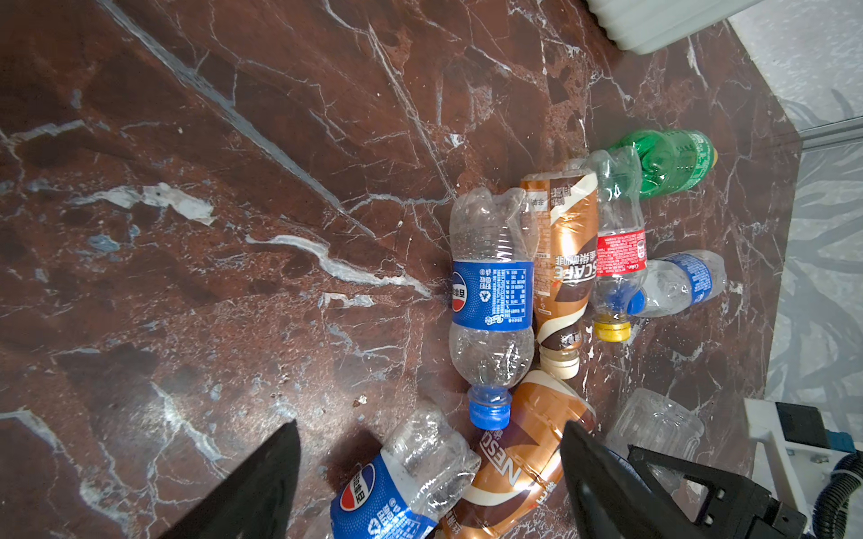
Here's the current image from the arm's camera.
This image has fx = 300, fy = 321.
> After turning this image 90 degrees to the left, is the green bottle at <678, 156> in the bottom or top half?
top
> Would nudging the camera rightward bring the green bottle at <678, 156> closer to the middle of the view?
yes
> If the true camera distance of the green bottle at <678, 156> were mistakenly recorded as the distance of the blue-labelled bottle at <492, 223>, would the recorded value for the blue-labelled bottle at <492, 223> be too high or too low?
too high
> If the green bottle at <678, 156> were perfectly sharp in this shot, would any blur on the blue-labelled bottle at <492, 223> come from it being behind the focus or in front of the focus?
in front of the focus
